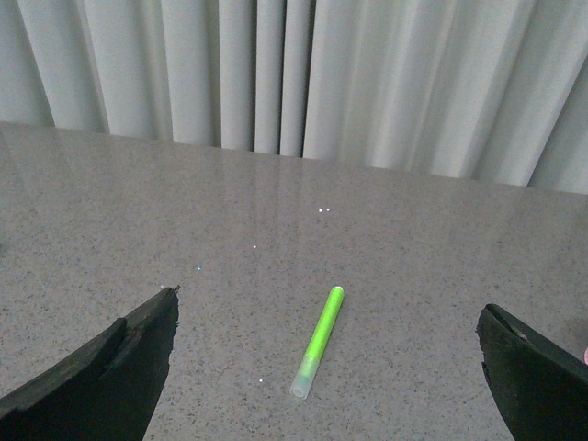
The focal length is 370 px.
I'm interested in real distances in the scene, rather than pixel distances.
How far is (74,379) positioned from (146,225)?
1.529 ft

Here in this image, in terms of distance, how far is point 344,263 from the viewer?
0.454 m

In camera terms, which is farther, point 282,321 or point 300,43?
point 300,43

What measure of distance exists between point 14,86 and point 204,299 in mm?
703

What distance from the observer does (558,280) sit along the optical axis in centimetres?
44.2

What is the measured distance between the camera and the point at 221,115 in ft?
2.362

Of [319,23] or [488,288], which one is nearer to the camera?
[488,288]

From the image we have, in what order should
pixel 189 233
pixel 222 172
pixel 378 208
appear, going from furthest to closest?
pixel 222 172 > pixel 378 208 > pixel 189 233

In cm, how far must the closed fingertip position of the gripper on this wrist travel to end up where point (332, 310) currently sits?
27.7

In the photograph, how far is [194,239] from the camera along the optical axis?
483 millimetres

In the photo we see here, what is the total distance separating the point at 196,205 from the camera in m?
0.556

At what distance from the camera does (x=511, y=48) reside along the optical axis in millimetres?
581

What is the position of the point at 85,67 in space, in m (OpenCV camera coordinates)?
(-0.420, -0.319, 0.733)

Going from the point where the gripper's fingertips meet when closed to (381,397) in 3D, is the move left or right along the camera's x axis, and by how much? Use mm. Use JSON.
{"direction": "right", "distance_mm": 65}

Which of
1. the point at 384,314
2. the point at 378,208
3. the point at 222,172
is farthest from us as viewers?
the point at 222,172

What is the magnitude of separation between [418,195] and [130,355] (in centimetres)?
59.7

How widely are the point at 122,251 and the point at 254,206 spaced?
0.197 meters

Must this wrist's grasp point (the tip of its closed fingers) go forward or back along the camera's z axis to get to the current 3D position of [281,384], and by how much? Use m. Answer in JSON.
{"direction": "forward", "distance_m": 0.210}

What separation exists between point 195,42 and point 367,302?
1.808 feet

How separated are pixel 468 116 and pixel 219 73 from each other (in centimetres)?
46.6

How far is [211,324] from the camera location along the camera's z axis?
36.4 cm

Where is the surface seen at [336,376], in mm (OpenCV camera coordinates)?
(38, 132, 321)

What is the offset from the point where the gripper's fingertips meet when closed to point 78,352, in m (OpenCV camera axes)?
(-0.054, 0.005, -0.025)

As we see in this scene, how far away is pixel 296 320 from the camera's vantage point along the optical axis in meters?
0.372

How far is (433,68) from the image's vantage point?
0.632 meters

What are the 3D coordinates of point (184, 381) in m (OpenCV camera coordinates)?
(-0.093, 0.132, 0.310)

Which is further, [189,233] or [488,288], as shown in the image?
[189,233]
